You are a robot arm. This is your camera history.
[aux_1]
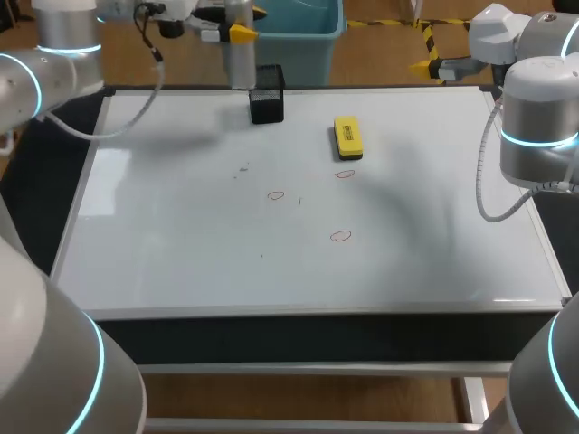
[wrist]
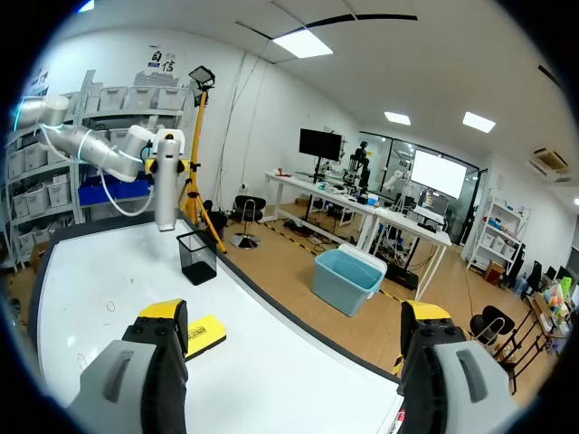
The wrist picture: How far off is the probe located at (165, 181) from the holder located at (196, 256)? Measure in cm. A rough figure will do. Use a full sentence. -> The segment joining the holder located at (196, 256) and the probe located at (165, 181) has a length of 17 cm.
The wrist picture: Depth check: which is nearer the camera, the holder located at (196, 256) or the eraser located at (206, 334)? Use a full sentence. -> Between the holder located at (196, 256) and the eraser located at (206, 334), the one that comes first in depth is the eraser.
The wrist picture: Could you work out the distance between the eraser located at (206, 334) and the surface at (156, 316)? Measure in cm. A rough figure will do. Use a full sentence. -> The Euclidean distance from the eraser located at (206, 334) to the surface at (156, 316) measures 25 cm.
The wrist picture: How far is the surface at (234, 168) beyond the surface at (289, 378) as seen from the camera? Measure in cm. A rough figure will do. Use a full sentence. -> The surface at (234, 168) is more remote from the camera than the surface at (289, 378) by 251 cm.
